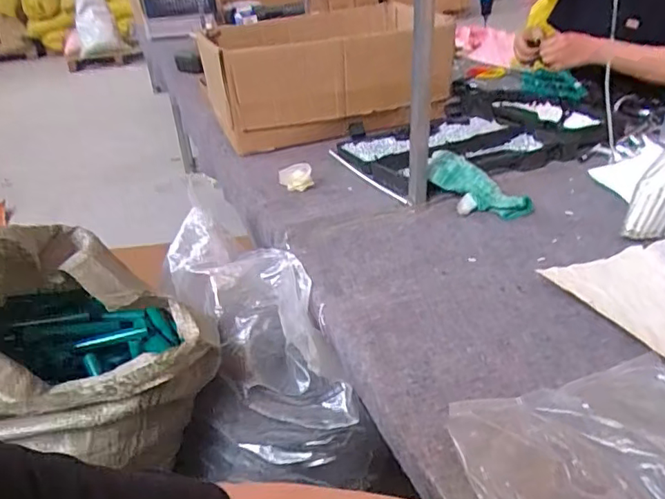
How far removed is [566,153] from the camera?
3.203ft

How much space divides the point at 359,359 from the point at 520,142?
68.3 cm

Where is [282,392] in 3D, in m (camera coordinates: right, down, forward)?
(-0.062, 0.174, 0.662)

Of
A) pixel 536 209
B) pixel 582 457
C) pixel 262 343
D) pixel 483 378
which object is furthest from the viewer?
pixel 536 209

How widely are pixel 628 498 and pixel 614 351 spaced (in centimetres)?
17.5

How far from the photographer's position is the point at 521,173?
3.072ft

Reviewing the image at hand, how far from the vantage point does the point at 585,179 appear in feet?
3.005

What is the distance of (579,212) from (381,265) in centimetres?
31.3

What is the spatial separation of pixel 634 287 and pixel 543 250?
12.2 centimetres

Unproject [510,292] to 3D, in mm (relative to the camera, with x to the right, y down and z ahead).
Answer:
(206, 49, 640)

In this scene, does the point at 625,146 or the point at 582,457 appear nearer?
the point at 582,457

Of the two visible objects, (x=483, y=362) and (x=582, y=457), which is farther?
(x=483, y=362)

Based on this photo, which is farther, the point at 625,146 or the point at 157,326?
the point at 625,146

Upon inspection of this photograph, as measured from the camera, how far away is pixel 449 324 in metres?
0.592

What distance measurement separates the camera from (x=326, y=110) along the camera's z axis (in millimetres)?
1105

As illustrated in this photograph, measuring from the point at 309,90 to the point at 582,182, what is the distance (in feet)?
1.695

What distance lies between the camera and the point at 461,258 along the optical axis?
71.0cm

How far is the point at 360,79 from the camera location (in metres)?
1.098

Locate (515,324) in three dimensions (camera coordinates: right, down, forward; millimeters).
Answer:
(194, 79, 586)

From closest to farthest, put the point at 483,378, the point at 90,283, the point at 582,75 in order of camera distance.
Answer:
the point at 483,378 < the point at 90,283 < the point at 582,75

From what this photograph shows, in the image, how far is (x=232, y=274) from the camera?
71.1cm

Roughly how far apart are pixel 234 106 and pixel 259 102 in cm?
7.4

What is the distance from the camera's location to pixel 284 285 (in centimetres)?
71.7
